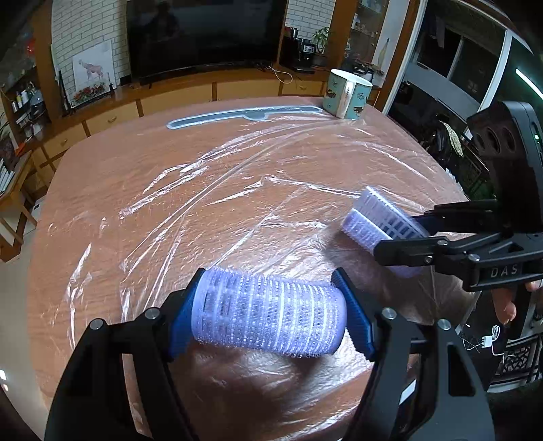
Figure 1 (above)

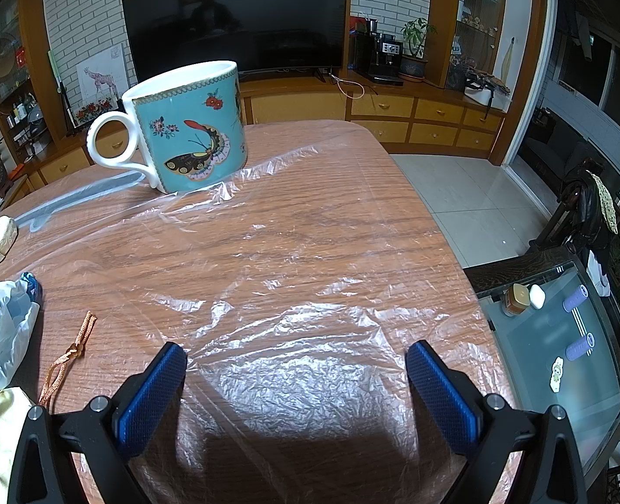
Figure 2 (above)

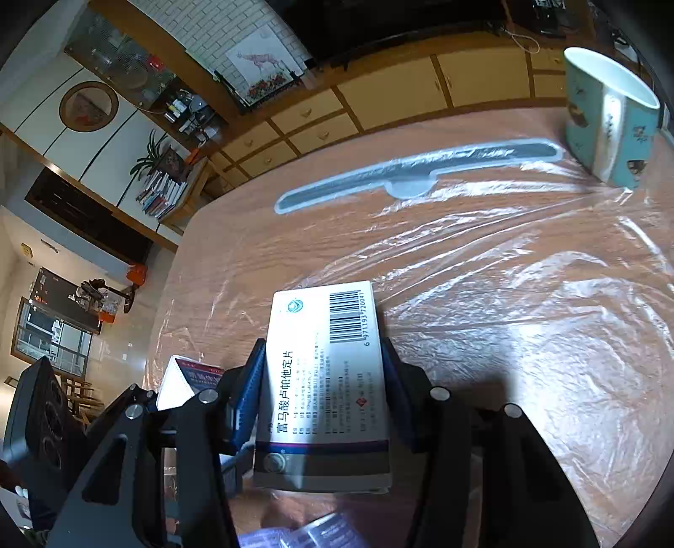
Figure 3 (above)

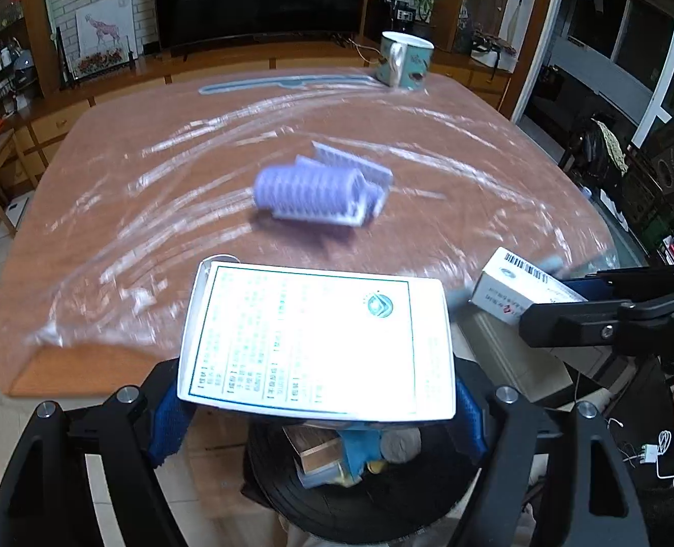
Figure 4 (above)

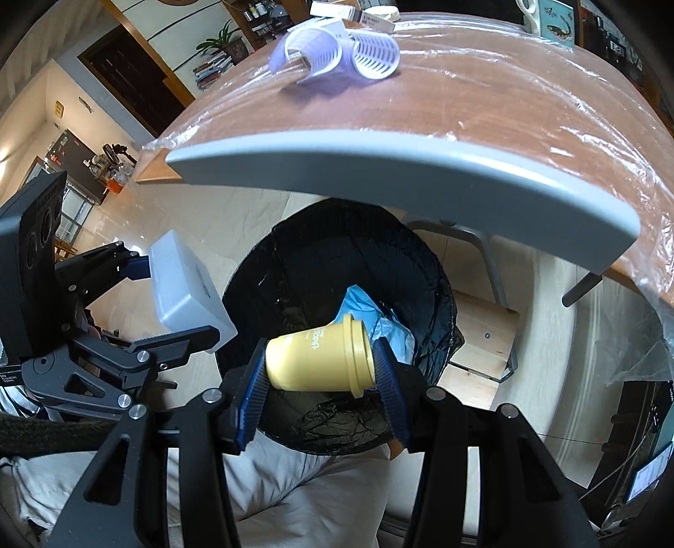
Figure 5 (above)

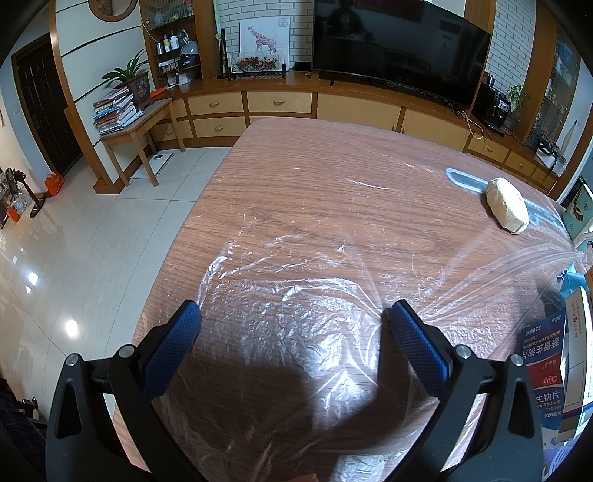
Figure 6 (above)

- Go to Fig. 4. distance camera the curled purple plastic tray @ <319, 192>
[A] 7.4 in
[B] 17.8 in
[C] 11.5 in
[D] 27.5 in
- A
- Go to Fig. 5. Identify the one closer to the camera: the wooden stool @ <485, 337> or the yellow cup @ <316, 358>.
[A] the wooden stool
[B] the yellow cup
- B
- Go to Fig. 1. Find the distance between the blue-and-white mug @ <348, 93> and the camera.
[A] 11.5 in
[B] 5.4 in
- A
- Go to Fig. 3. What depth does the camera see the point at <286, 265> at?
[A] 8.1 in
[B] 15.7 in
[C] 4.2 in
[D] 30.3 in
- A
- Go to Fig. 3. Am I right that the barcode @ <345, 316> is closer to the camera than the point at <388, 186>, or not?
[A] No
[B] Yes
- B
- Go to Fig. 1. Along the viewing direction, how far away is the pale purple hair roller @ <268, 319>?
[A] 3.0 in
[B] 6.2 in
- A
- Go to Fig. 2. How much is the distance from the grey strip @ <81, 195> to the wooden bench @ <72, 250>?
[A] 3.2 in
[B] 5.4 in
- A
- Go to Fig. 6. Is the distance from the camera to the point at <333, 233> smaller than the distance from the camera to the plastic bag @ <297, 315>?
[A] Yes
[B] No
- B
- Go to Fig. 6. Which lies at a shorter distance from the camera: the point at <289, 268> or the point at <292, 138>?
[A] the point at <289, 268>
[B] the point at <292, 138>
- A
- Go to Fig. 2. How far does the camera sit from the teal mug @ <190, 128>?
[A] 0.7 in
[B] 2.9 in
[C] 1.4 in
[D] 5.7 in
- D
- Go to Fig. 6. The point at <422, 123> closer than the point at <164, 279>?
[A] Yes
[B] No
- B
